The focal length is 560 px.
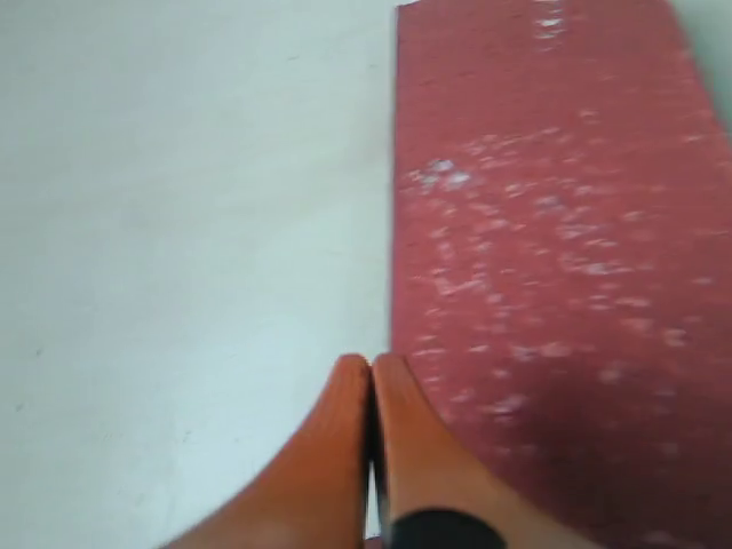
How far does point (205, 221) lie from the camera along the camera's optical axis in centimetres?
31.4

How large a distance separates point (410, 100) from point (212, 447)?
188 millimetres

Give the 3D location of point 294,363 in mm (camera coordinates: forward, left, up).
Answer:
(277, 34, -56)

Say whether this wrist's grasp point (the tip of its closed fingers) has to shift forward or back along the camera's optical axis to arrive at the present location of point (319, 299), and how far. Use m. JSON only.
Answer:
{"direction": "forward", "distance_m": 0.165}

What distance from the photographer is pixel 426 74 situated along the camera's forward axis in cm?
25.4

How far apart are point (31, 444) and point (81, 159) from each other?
165 millimetres

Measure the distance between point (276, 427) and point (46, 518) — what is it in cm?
12.4

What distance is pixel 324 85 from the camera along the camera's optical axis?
326 millimetres

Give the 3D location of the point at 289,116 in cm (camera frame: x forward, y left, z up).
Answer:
(32.5, 4.3, 7.7)

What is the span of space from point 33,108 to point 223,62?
13.3cm

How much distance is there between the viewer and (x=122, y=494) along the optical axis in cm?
27.4

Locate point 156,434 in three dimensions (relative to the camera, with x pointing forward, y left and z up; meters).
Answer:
(0.280, 0.103, -0.091)

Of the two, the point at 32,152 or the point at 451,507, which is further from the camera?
the point at 32,152

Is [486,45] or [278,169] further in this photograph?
[278,169]

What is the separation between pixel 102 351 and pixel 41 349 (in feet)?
0.125

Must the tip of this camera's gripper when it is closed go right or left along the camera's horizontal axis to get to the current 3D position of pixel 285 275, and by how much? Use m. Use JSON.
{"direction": "left", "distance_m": 0.043}

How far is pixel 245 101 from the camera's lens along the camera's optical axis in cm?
33.5

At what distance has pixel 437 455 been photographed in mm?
78

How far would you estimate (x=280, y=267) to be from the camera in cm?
29.5

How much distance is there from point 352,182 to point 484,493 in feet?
0.799

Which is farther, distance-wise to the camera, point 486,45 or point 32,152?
point 32,152

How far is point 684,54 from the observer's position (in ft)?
0.734

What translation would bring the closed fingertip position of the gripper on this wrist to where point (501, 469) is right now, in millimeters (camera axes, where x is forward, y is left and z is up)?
(58, -41, -37)

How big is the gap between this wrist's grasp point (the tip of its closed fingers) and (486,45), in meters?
0.186

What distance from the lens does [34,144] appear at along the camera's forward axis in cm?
36.0

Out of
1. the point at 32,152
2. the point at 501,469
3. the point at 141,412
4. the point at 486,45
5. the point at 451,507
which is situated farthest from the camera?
the point at 32,152

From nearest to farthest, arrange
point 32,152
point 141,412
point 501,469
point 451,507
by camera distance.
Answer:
point 451,507 → point 501,469 → point 141,412 → point 32,152
